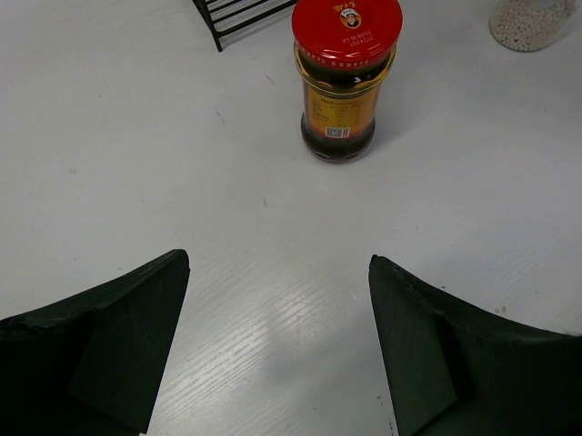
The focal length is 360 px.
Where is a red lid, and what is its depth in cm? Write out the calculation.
Position in the image: (350, 34)
Opposite edges: (295, 34), (398, 34)
Size in the image = 398 − 295 = 103 px
True size ≈ 6.0 cm
Depth = focal length × true size ÷ size in the image = 360 × 6.0 ÷ 103 = 21.0 cm
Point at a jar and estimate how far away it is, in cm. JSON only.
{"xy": [522, 24], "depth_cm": 33.0}
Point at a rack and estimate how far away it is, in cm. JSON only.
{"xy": [245, 15], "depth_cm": 39.0}
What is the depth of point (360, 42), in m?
0.203
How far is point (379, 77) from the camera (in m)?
0.227
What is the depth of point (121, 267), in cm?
31.2
